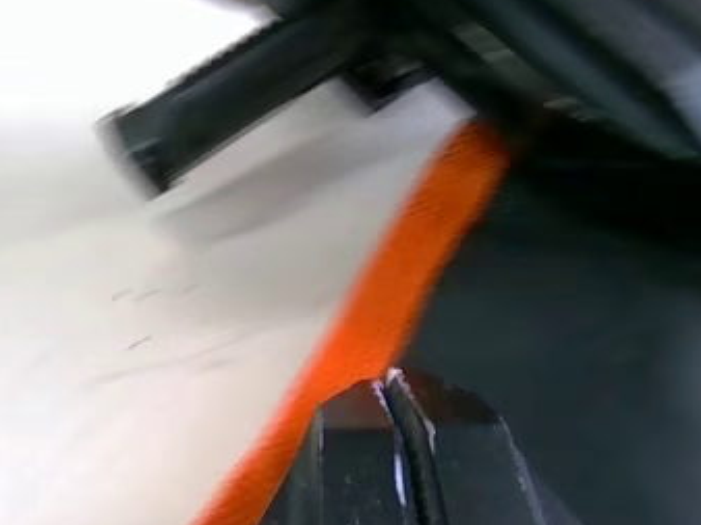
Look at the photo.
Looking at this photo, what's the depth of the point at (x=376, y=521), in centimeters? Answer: Approximately 6.4cm
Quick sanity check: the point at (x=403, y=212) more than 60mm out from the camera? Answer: Yes
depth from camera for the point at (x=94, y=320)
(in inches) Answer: Approximately 5.1in
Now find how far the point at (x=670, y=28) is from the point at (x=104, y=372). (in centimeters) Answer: Approximately 9.2cm
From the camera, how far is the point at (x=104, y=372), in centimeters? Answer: Approximately 12.0cm
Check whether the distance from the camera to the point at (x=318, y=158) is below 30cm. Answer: Yes
